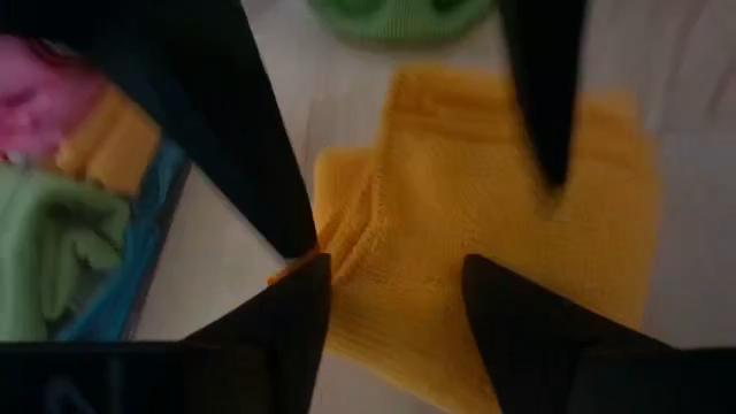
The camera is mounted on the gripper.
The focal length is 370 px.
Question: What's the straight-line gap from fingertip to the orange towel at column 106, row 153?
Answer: 20.2 centimeters

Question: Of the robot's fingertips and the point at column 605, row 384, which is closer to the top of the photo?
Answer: the robot's fingertips

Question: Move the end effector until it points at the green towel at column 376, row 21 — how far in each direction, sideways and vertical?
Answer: left 0.7 centimeters, up 8.3 centimeters

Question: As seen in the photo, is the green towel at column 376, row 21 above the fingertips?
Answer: yes

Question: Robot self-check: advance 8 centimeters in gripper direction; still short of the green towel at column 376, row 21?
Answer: yes

